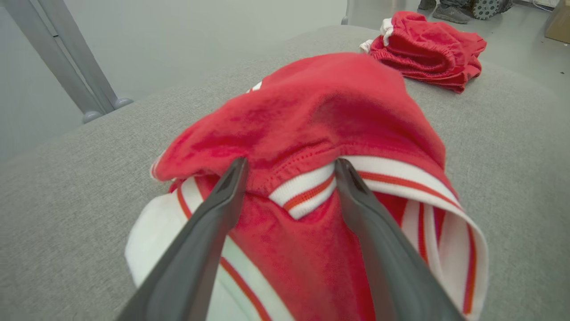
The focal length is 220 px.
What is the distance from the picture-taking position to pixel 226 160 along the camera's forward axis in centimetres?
10.2

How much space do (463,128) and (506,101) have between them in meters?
0.122

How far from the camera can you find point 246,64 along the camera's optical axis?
33.1 cm

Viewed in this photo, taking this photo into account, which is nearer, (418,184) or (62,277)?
(418,184)

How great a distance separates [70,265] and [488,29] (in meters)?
2.742

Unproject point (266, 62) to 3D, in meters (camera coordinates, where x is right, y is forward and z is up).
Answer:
(-0.025, 0.331, 0.139)

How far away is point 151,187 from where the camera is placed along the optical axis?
0.162 meters

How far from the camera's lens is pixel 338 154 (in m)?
0.100

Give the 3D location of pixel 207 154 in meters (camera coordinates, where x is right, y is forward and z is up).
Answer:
(-0.037, 0.106, 0.000)

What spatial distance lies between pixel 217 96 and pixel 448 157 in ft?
0.810

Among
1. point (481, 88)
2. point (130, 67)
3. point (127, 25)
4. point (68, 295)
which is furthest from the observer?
point (130, 67)

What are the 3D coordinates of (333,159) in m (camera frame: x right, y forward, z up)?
(0.023, 0.099, -0.003)

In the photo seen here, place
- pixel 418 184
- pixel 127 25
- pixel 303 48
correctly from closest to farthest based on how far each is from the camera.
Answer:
pixel 418 184, pixel 303 48, pixel 127 25

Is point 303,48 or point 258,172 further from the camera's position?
point 303,48

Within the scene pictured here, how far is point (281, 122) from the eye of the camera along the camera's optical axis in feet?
0.330

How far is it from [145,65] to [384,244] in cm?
61.0

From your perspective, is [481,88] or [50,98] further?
[50,98]

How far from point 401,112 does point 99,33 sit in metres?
0.564

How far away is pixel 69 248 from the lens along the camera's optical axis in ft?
0.427

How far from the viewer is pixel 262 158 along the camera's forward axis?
10.0 cm

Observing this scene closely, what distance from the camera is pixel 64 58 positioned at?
38.9cm

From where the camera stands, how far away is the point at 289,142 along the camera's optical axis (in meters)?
0.096

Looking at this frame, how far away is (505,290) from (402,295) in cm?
14.0
